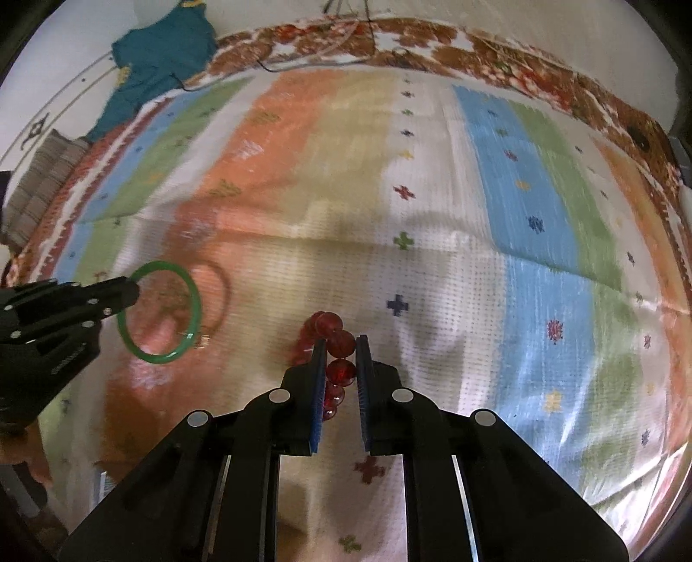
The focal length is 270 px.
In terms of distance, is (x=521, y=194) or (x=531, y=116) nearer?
(x=521, y=194)

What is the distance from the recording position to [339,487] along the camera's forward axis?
13.4cm

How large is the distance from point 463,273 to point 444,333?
0.168 ft

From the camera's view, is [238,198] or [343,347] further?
[238,198]

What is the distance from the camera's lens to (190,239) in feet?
0.743

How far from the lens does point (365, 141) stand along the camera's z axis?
0.900 feet

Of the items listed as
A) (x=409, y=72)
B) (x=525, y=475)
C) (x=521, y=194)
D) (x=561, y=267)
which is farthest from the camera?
(x=409, y=72)

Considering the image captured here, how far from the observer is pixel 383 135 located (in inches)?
10.93

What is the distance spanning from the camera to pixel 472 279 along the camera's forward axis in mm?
189

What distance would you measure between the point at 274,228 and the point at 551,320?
0.252 metres

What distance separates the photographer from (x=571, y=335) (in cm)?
16.5

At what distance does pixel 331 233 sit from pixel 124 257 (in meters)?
0.235

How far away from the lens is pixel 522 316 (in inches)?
6.84

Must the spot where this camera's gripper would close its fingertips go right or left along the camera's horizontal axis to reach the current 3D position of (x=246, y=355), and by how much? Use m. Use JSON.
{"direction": "left", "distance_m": 0.073}

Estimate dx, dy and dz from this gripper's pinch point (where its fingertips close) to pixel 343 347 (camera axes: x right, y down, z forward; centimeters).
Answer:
(-0.2, -0.6, -0.9)

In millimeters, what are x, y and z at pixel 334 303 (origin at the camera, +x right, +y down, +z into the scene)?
(-7, 15, 193)

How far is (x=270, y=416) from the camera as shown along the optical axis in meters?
0.064

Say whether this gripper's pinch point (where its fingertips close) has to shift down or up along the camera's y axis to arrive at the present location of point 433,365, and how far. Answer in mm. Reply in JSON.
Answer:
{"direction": "down", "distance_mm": 20}

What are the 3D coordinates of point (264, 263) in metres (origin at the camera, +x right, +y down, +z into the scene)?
(-0.066, -0.016, 0.211)

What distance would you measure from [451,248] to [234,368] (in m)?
0.190

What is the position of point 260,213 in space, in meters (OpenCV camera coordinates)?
(-0.079, -0.064, 0.234)

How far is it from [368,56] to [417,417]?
634 millimetres

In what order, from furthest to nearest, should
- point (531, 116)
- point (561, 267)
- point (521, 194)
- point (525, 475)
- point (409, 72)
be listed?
1. point (409, 72)
2. point (531, 116)
3. point (521, 194)
4. point (561, 267)
5. point (525, 475)

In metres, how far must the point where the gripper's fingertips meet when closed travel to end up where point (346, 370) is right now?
0.014

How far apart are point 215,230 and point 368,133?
0.205 metres

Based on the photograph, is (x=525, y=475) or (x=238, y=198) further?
(x=238, y=198)

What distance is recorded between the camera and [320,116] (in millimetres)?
304
